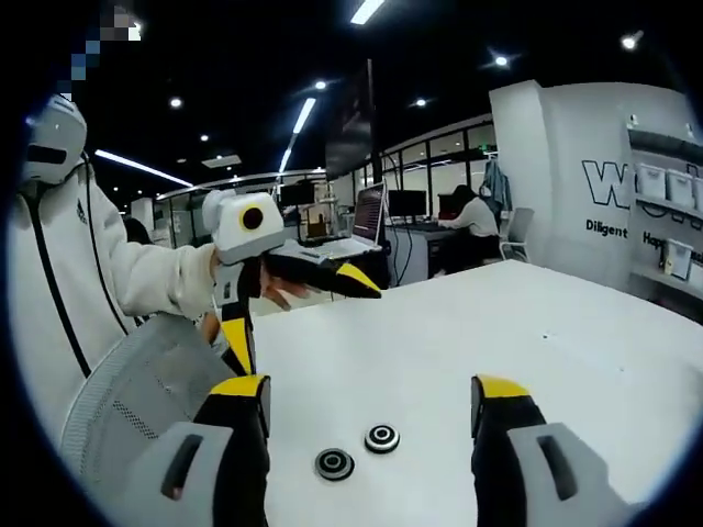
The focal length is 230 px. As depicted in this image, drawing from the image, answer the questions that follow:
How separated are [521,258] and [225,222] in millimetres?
2297

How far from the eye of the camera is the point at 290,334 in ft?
1.70

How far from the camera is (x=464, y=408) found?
271mm

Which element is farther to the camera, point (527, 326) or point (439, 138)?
point (439, 138)

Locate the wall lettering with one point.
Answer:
(612, 231)

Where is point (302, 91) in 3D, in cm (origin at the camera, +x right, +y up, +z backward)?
(-79.8, 240.4, -238.1)

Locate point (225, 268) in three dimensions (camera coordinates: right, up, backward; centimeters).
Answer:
(-14.3, 0.2, -21.5)

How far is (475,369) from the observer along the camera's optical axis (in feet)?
1.15

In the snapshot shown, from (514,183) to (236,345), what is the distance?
2.63 m

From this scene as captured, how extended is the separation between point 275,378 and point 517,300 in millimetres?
669

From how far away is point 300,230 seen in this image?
12.842 feet

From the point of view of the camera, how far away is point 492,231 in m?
1.93

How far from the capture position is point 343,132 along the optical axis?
792 millimetres

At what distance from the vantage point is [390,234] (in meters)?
2.48

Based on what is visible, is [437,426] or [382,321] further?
[382,321]

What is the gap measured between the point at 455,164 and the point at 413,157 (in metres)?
1.11

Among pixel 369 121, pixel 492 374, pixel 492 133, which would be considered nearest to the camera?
pixel 492 374

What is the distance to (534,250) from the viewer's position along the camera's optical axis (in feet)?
5.89
